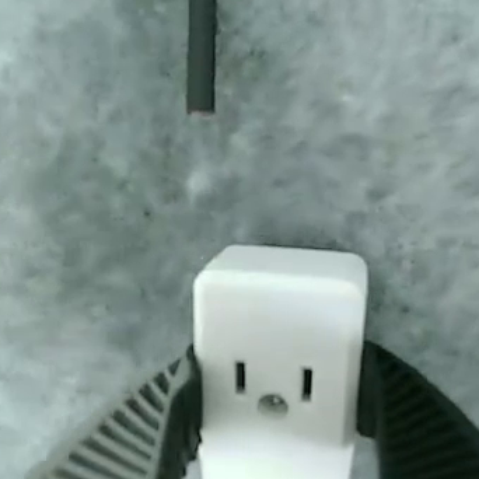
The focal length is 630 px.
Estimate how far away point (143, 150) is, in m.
0.130
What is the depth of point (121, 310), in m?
0.139
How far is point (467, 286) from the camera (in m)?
0.124
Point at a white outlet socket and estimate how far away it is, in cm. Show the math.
Location: (276, 343)
Edges: (201, 389), (358, 400)
Size in the image = √((358 − 201)² + (400 − 389)²) = 157 px
True size ≈ 2.8 cm
Distance = focal length × true size ÷ size in the image = 630 × 2.8 ÷ 157 = 11.2 cm
